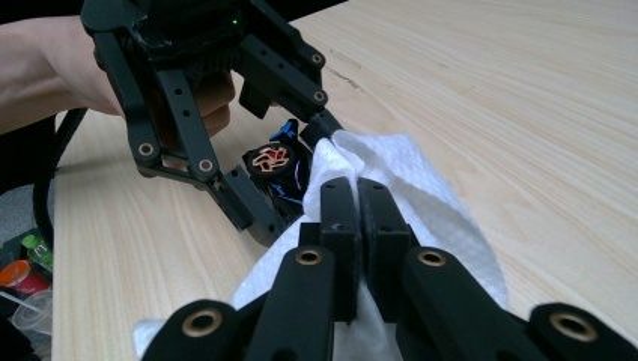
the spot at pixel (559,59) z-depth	288 mm
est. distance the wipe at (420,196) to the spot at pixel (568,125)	185 mm
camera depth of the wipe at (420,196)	116 mm
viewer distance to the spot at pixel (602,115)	231 mm
